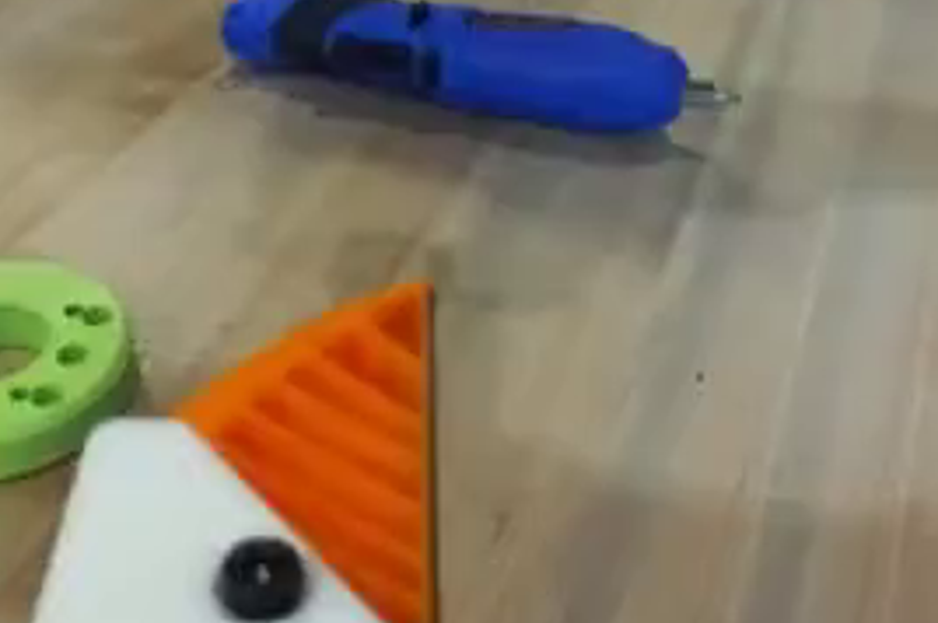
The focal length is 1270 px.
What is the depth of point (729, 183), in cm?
52.7
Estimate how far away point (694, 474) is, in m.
0.395
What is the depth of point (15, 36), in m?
0.608
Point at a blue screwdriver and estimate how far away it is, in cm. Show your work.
Pixel: (579, 75)
Opposite edges: (224, 16), (728, 100)
Size in pixels = √((728 − 224)² + (100 − 16)²) = 511 px
Physical size ≈ 23.0 cm
Depth = focal length × physical size / size in pixels = 1270 × 23.0 / 511 = 57.2 cm
